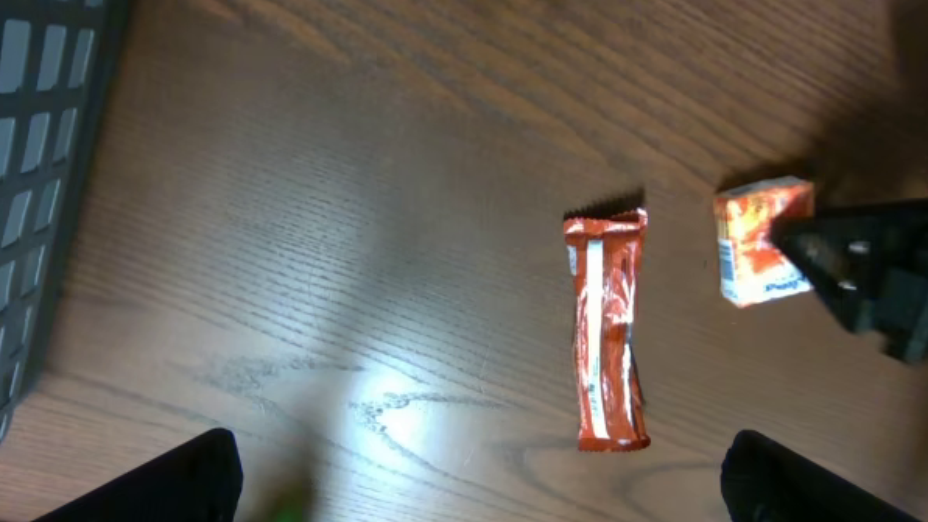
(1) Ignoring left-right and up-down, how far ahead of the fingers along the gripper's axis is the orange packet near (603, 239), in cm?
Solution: 22.4
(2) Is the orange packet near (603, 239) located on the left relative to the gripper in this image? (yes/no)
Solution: No
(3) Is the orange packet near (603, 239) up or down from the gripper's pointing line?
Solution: down
